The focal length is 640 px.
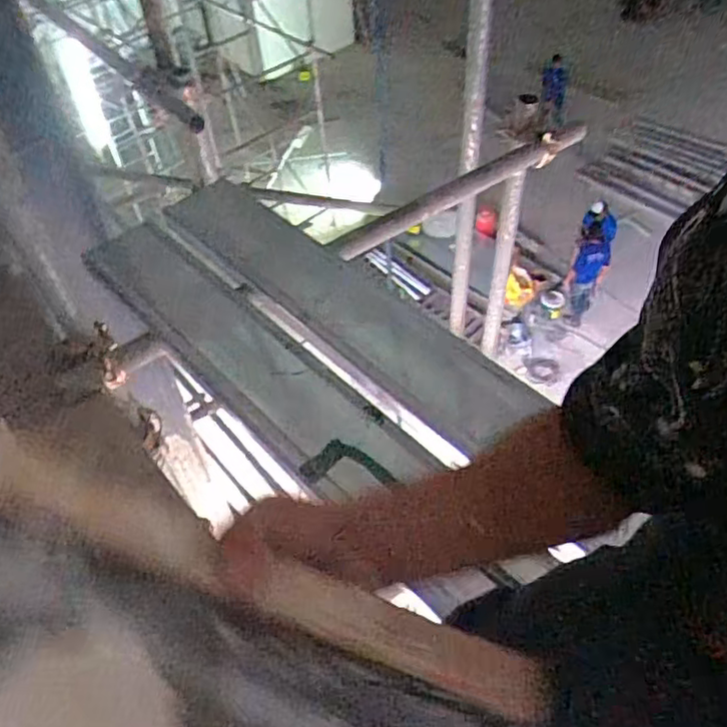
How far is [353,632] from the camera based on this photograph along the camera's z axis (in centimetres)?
25.7

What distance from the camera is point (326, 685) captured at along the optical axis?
0.23 m

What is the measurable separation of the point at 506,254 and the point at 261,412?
0.96m

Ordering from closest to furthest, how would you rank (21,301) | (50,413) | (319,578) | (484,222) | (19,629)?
(19,629) < (319,578) < (21,301) < (50,413) < (484,222)

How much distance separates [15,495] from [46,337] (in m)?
0.87

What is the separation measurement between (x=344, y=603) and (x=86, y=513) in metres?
0.12

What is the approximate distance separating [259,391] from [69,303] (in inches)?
13.24

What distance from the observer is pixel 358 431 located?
1056 mm

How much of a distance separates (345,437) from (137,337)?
0.38m

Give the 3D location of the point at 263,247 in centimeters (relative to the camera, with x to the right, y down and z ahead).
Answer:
(-27.5, -31.9, 177.2)

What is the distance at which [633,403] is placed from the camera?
0.33 metres

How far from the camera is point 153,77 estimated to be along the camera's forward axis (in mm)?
1550

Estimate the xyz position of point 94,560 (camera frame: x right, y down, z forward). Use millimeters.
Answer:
(-104, 76, 249)

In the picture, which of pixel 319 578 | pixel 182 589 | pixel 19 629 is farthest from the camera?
pixel 319 578

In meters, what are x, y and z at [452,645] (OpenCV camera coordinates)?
(0.037, 0.117, 0.267)

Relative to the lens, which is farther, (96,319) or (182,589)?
(96,319)

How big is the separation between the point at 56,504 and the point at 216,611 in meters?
0.08

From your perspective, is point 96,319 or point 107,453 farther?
point 107,453

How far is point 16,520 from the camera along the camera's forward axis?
251mm

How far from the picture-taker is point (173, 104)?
1.60 metres

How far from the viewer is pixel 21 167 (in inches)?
35.83

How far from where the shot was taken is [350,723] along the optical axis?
8.59 inches

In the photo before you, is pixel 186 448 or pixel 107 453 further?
pixel 186 448
